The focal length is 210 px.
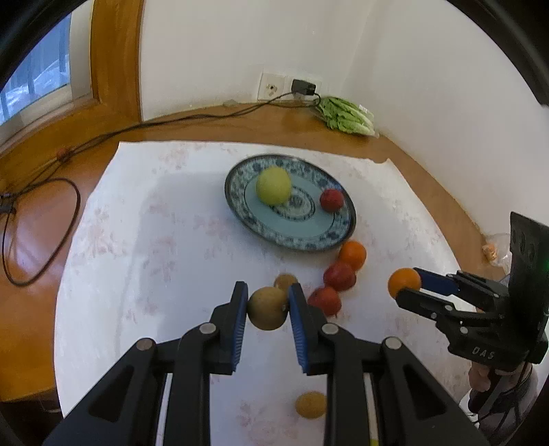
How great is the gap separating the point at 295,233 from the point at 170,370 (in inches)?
7.87

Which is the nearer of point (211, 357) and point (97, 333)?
point (211, 357)

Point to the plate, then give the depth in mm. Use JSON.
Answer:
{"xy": [240, 213], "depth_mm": 230}

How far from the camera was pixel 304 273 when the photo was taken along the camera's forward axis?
0.709 ft

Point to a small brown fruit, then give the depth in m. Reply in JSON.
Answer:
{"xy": [267, 308], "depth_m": 0.105}

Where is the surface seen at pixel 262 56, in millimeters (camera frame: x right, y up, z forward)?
(-8, 475, 412)

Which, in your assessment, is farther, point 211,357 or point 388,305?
point 388,305

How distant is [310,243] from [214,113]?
15.82 inches

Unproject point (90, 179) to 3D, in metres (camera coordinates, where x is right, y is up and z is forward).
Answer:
(-0.280, 0.088, 0.241)

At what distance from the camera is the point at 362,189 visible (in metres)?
0.340

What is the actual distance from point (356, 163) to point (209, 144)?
29.6 cm

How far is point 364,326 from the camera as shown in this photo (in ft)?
0.627

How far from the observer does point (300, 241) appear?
23.3cm

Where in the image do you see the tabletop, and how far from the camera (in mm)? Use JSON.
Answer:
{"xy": [144, 247], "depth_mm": 193}

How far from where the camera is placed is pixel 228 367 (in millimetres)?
65

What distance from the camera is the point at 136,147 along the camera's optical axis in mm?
294

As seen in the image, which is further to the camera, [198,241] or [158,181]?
[158,181]

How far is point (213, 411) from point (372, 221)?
1.036 feet

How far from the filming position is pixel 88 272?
157mm

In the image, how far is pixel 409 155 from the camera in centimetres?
59.4
